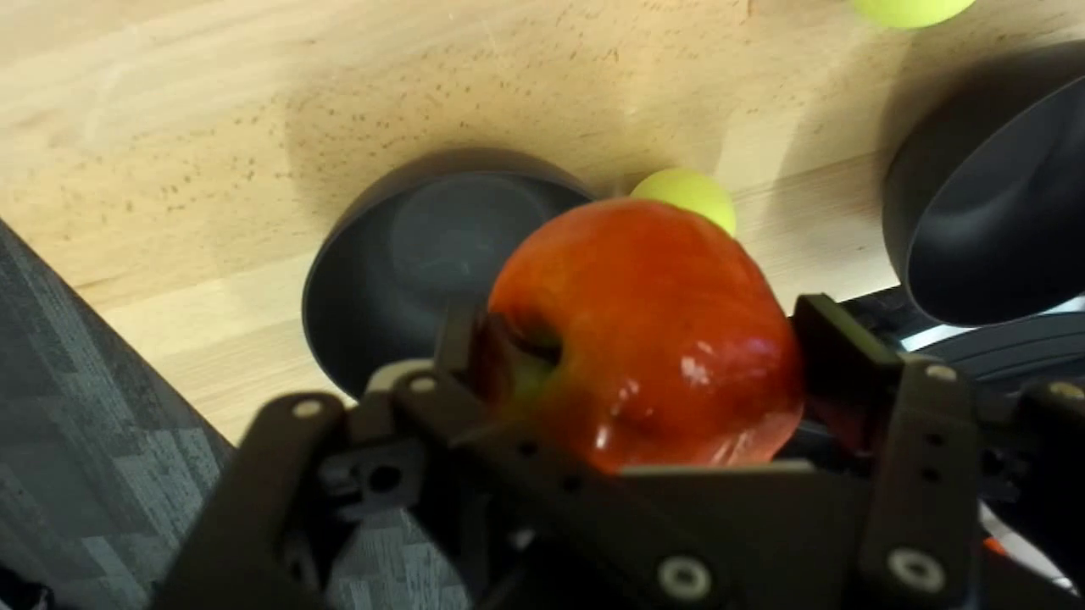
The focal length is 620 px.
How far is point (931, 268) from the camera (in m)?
0.397
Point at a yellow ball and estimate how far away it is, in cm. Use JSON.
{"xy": [680, 187], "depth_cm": 31.5}
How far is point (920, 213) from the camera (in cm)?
31.4
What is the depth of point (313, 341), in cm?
30.0
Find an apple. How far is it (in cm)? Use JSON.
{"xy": [631, 293], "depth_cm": 13.2}
